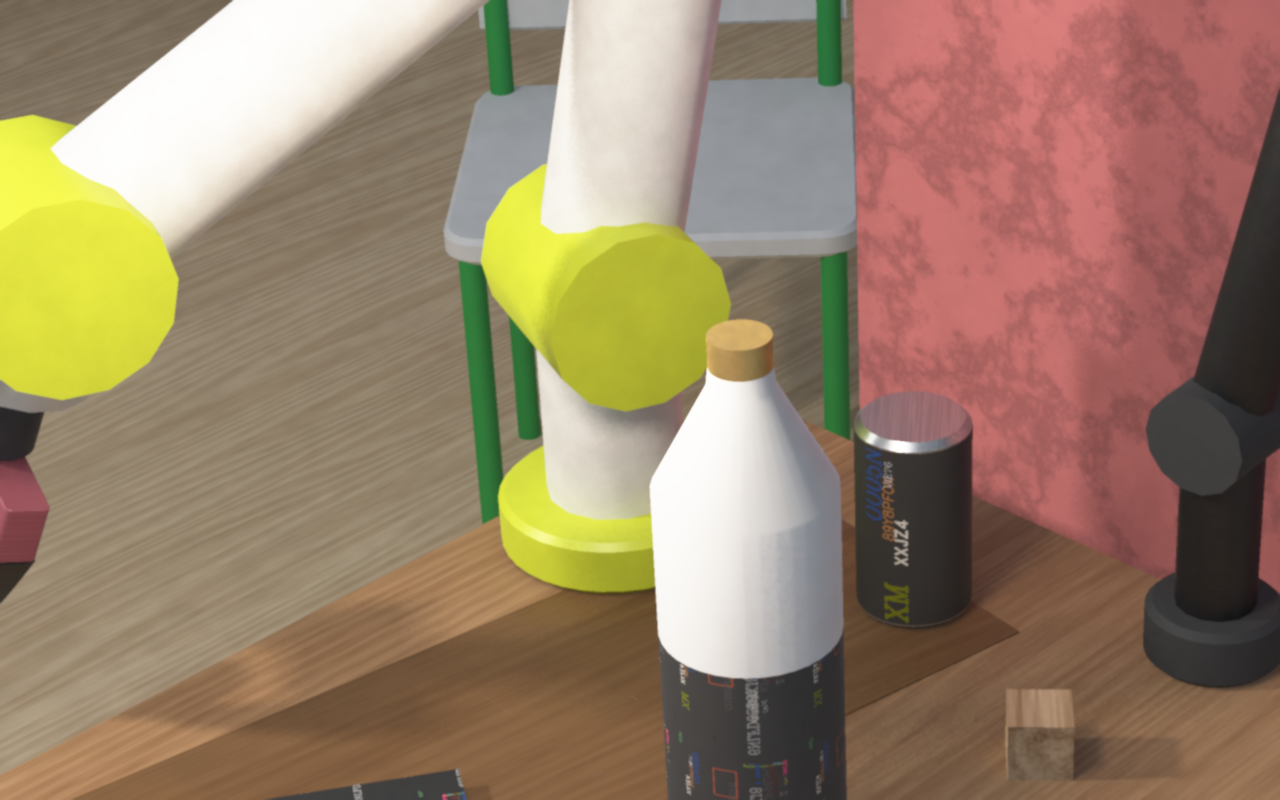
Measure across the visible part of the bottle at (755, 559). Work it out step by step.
True size ~ 8.6 cm
Edge pixels: (654, 562), (841, 558)
Size in pixels = sqrt((841 - 654)**2 + (562 - 558)**2) = 187 px
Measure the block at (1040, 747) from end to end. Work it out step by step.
True size ~ 4.7 cm
Edge pixels: (1040, 689), (1040, 780)
Size in pixels = 780 - 689 = 91 px
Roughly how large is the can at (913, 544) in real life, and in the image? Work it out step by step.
True size ~ 13.4 cm
Edge pixels: (913, 391), (913, 628)
Size in pixels = 628 - 391 = 237 px
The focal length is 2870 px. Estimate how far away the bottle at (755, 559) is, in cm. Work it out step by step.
Depth = focal length * true size / size in pixels = 2870 * 8.6 / 187 = 132.0 cm
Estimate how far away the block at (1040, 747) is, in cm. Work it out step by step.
Depth = focal length * true size / size in pixels = 2870 * 4.7 / 91 = 148.2 cm
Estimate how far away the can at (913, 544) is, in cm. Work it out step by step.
Depth = focal length * true size / size in pixels = 2870 * 13.4 / 237 = 162.3 cm
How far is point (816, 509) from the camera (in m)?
1.30
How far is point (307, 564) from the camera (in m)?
3.31
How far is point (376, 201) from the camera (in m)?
4.18
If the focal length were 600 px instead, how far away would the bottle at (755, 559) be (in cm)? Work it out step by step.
Depth = focal length * true size / size in pixels = 600 * 8.6 / 187 = 27.6 cm
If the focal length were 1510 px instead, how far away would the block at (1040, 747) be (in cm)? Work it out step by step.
Depth = focal length * true size / size in pixels = 1510 * 4.7 / 91 = 78.0 cm
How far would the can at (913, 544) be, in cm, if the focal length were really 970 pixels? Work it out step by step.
Depth = focal length * true size / size in pixels = 970 * 13.4 / 237 = 54.8 cm
